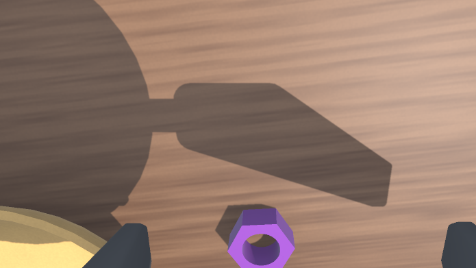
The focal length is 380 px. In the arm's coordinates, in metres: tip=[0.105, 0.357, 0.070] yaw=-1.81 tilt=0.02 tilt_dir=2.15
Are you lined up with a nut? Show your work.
Nut: at (259, 255)
Going straight down, the gripper lands at: (290, 196)
Gap right in the image ≈ -0.011 m
Gap up in the image ≈ -0.020 m
Image right, in the arm's axes = (cos(yaw), sin(yaw)) = (cos(-1.81), sin(-1.81)) = (-0.237, -0.972)
Image up, in the arm's axes = (-sin(yaw), cos(yaw)) = (0.972, -0.237)
Move = gap right × image right + gap up × image up = -0.011 × (-0.237, -0.972) + (-0.020) × (0.972, -0.237) = (-0.017, 0.015) m
Goal = tip + move = (0.105, 0.357) + (-0.017, 0.015) = (0.088, 0.372) m
Length of the move = √((-0.017)² + 0.015²) = 0.023 m
Lined up (within 0.02 m)? 0.023 ≥ 0.02, so no
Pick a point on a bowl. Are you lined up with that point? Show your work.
Bowl: at (29, 263)
Going straight down, the gripper lands at: (290, 196)
Gap right in the image ≈ -0.093 m
Gap up in the image ≈ -0.025 m
Image right, in the arm's axes = (cos(yaw), sin(yaw)) = (cos(-1.81), sin(-1.81)) = (-0.237, -0.972)
Image up, in the arm's axes = (-sin(yaw), cos(yaw)) = (0.972, -0.237)
Move = gap right × image right + gap up × image up = -0.093 × (-0.237, -0.972) + (-0.025) × (0.972, -0.237) = (-0.002, 0.096) m
Goal = tip + move = (0.105, 0.357) + (-0.002, 0.096) = (0.103, 0.453) m
Length of the move = √((-0.002)² + 0.096²) = 0.096 m
Lined up (within 0.02 m)? 0.096 ≥ 0.02, so no
